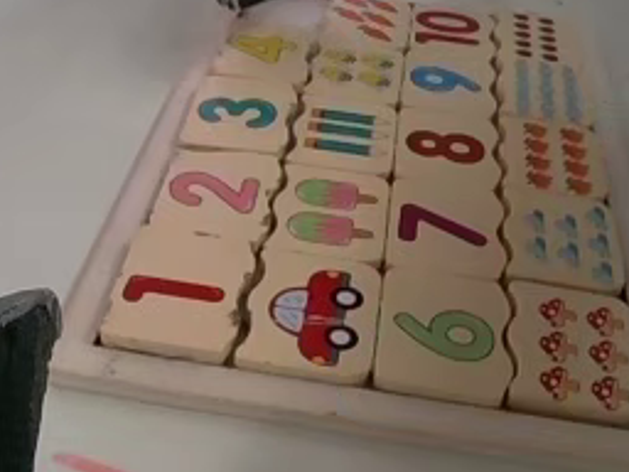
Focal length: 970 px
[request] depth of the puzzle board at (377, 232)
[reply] 23.1 cm.
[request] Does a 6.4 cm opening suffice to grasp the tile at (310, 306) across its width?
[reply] Yes.
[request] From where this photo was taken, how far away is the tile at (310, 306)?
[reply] 20.8 cm.
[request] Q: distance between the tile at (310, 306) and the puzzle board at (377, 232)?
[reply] 3.2 cm.
